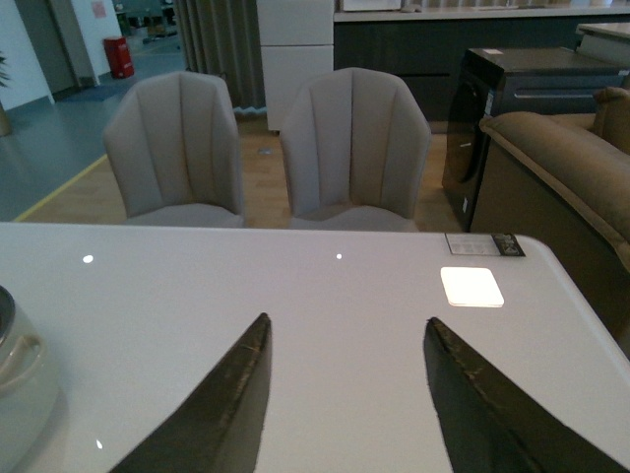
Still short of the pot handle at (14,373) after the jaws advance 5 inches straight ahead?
Yes

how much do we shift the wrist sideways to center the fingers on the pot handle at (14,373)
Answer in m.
The lateral shift required before the jaws line up with the pot handle at (14,373) is 0.299 meters left.

